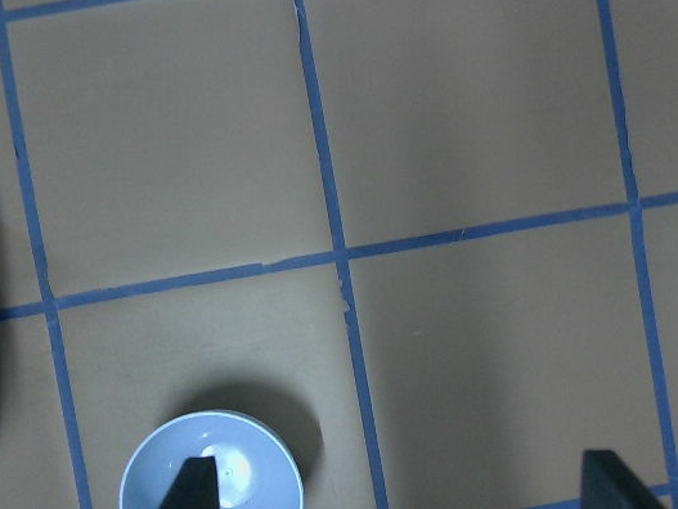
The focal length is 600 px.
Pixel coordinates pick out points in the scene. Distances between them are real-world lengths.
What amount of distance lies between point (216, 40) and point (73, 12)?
0.11 metres

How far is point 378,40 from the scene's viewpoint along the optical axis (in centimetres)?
45.8

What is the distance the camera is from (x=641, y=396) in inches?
19.54

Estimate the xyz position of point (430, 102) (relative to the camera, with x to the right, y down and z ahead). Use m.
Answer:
(0.071, -0.118, 0.464)

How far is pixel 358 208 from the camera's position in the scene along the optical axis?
47.5 centimetres

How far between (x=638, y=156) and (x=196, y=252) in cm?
35.8

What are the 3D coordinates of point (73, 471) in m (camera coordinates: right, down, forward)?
(-0.215, 0.176, 0.497)

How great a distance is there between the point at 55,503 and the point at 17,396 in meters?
0.10

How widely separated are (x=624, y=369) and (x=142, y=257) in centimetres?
40.4

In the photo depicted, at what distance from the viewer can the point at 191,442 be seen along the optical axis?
1.529 ft

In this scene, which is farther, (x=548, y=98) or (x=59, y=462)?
(x=59, y=462)

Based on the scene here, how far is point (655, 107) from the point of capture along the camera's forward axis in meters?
0.46

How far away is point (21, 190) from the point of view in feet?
1.56

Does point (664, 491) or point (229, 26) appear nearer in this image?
point (229, 26)

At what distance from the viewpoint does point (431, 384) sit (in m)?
0.49

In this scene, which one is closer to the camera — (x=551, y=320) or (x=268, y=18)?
(x=268, y=18)

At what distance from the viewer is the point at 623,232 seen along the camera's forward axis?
47.6cm

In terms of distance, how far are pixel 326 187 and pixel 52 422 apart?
0.29m

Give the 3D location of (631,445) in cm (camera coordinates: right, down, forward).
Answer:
(24.4, 16.0, 49.7)

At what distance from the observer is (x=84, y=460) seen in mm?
498

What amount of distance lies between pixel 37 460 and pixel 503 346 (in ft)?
1.28
